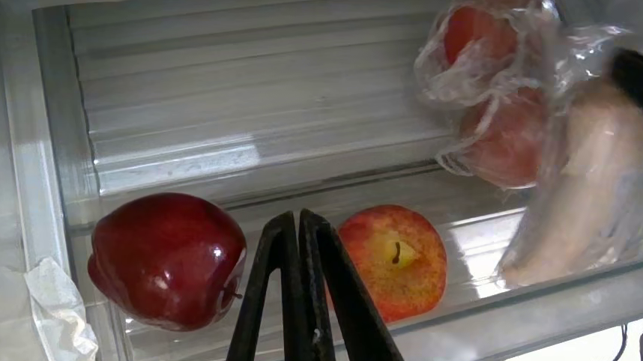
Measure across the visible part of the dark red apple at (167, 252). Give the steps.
Real span ≈ 7.4 cm
Opposite edges: (153, 325), (179, 193)
Span in pixels = sqrt((179 - 153)^2 + (325 - 193)^2) = 135 px
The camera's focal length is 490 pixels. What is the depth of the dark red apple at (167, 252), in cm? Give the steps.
Distance from the camera = focal length * real span / span in pixels = 490 * 7.4 / 135 = 26.9 cm
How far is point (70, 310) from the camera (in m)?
0.260
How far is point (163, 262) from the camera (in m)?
0.256
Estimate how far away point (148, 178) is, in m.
0.352
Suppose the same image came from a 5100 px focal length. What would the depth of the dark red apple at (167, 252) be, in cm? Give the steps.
Distance from the camera = focal length * real span / span in pixels = 5100 * 7.4 / 135 = 279.6 cm
